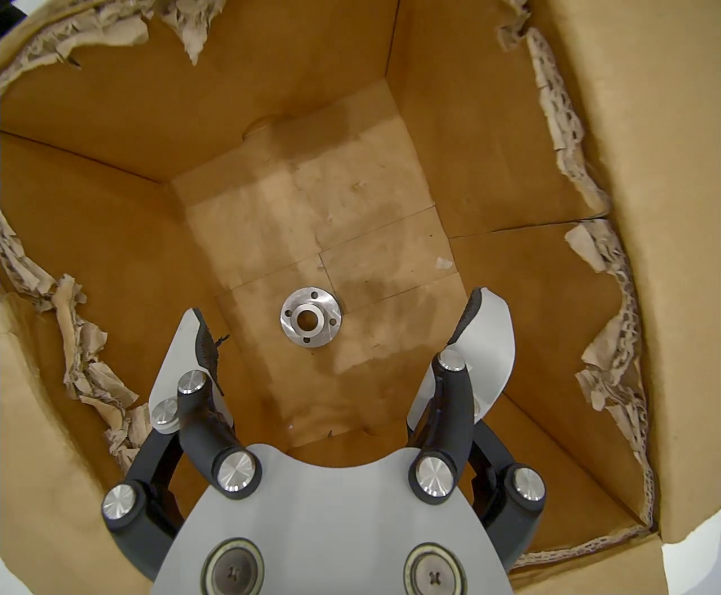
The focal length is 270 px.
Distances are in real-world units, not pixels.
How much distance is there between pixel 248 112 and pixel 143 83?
0.243 feet

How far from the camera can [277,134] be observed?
0.229m

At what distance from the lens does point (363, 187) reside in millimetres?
233

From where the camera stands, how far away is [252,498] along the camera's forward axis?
0.183ft

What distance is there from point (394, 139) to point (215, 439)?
242mm

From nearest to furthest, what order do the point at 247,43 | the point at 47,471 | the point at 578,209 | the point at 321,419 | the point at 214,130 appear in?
the point at 578,209, the point at 47,471, the point at 247,43, the point at 214,130, the point at 321,419

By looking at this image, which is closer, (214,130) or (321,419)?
(214,130)

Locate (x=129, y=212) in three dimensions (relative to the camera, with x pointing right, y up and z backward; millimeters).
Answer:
(-150, 59, -193)

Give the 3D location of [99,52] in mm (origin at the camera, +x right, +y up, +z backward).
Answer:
(-102, 105, -107)

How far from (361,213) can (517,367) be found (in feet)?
0.566

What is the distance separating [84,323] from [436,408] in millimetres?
164

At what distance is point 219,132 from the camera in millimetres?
203

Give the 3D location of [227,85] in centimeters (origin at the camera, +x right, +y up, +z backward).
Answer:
(-6.8, 12.7, -16.0)

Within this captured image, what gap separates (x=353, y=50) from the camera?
0.166 meters

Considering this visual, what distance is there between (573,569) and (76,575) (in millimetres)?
243

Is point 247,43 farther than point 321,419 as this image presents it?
No

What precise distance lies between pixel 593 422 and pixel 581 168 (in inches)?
4.62

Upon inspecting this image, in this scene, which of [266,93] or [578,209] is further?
[266,93]

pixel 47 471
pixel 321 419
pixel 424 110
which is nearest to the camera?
pixel 47 471

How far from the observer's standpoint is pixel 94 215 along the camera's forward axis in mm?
164

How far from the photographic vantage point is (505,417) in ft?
0.674

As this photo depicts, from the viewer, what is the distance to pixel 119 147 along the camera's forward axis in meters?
0.175

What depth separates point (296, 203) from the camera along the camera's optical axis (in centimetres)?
24.1
